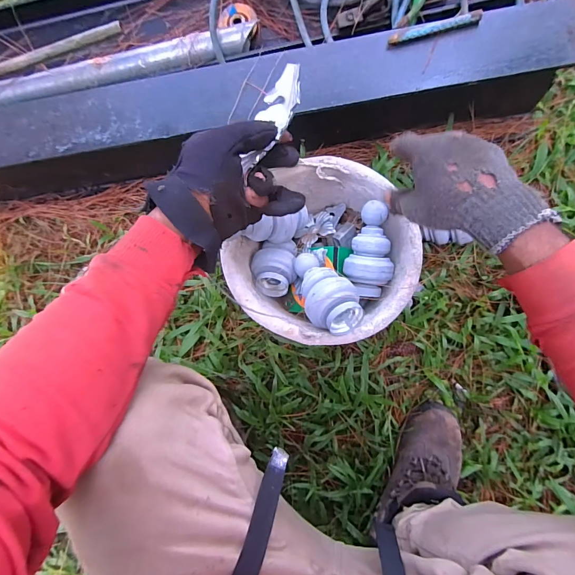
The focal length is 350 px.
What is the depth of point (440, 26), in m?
0.47
